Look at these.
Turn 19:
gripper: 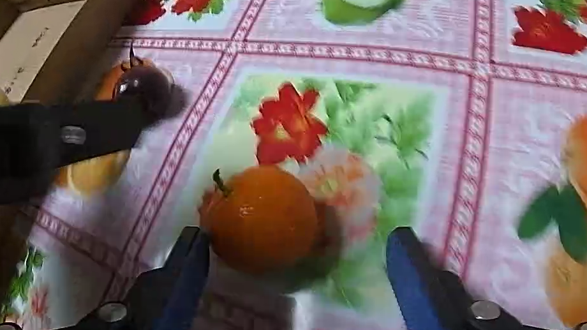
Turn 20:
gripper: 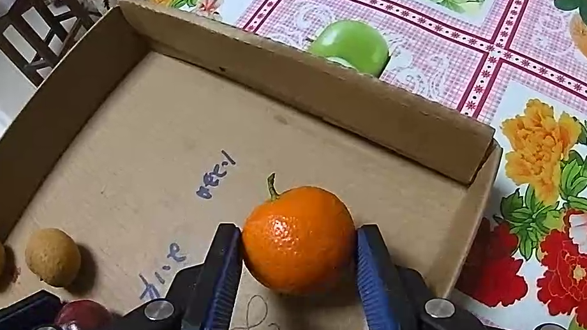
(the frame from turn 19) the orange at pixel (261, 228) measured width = 3.5 centimeters
